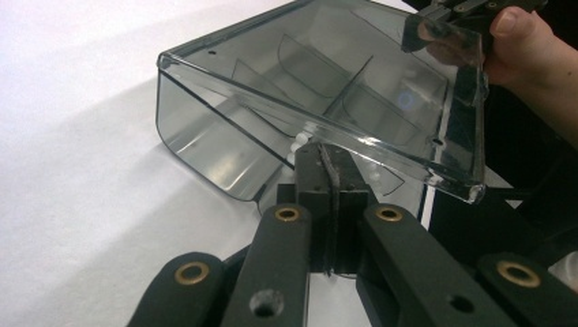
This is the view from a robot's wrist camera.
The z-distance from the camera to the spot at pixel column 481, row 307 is 5 centimeters.
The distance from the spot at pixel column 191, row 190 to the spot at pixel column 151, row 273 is 4 centimeters.
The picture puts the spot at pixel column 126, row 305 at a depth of 10 centimeters.
